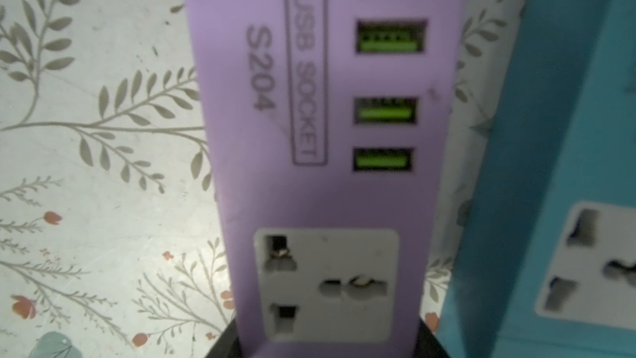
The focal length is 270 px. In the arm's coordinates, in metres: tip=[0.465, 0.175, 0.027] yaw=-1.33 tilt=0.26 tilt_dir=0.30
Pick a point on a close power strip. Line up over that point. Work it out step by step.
Close power strip: pixel (329, 148)
Where the gripper would land: (333, 322)
Offset right in the image ~ -0.001 m
Offset up in the image ~ 0.062 m
Image right, in the arm's axes = (cos(yaw), sin(yaw)) = (cos(-1.33), sin(-1.33)) = (0.238, -0.971)
Image up, in the arm's axes = (-sin(yaw), cos(yaw)) = (0.971, 0.238)
Move = offset right * image right + offset up * image up = -0.001 * (0.238, -0.971) + 0.062 * (0.971, 0.238) = (0.060, 0.016) m
Goal = tip + move = (0.465, 0.175) + (0.060, 0.016) = (0.525, 0.191) m
Length of the move = sqrt(0.060**2 + 0.016**2) = 0.062 m
Lined up before moving (within 0.02 m)? 0.062 >= 0.02, so no
